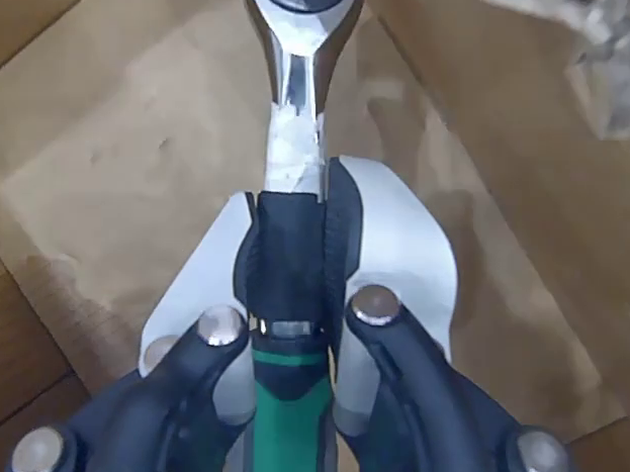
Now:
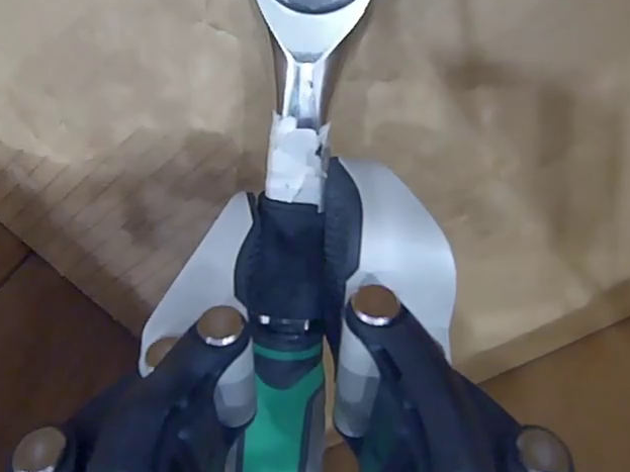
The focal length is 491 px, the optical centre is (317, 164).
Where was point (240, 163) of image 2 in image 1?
hidden
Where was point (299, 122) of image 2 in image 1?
moved
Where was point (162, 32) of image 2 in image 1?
[192, 242]
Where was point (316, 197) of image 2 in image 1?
moved
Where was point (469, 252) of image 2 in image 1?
hidden
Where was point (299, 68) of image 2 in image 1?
moved
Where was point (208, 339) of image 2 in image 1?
on the gripper
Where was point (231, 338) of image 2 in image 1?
on the gripper
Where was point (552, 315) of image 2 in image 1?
out of view
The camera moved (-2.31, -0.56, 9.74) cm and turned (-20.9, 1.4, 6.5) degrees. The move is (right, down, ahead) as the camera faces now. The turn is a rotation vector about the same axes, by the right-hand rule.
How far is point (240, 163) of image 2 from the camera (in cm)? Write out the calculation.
Match in image 1: hidden, so can't triangulate
Depth by eye ≈ 14.8 cm
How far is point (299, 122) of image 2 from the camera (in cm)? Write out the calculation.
Match in image 1: it moved, so can't triangulate
Depth by eye ≈ 10.8 cm
